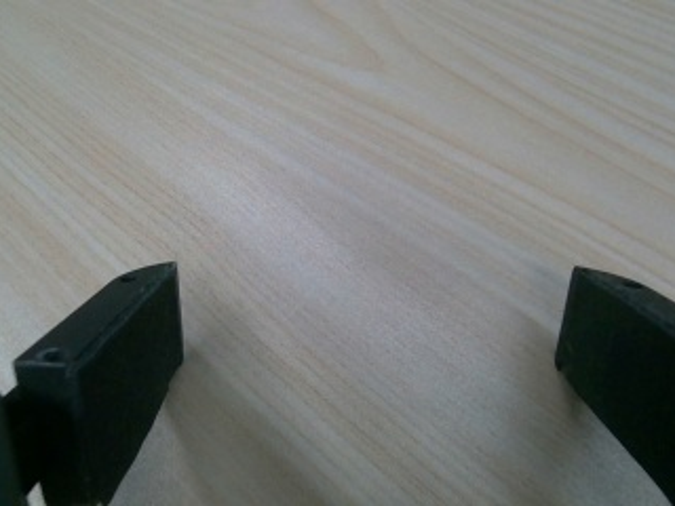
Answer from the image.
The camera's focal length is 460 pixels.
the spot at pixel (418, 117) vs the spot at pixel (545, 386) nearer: The spot at pixel (545, 386).
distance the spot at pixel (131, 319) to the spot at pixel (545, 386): 8.4 centimeters.
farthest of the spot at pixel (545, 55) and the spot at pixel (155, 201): The spot at pixel (545, 55).
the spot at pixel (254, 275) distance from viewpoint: 11.0 centimeters.
